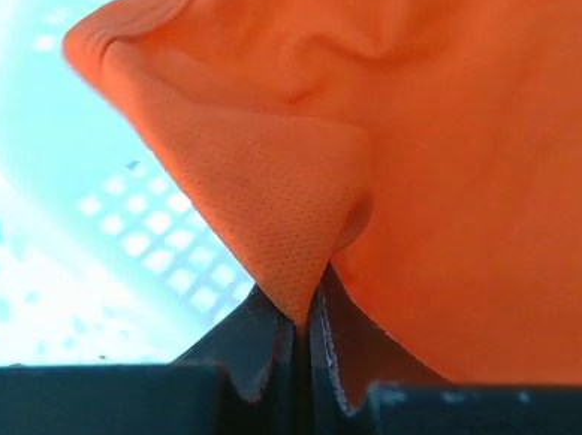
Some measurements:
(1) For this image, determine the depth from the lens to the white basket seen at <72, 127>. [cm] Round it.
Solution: 30 centimetres.
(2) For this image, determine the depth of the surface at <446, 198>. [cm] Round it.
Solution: 21 centimetres.
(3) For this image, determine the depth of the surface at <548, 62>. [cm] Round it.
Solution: 20 centimetres.
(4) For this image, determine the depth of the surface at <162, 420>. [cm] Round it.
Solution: 3 centimetres.
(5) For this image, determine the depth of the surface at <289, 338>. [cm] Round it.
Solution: 9 centimetres.
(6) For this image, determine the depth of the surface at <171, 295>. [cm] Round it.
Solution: 33 centimetres.
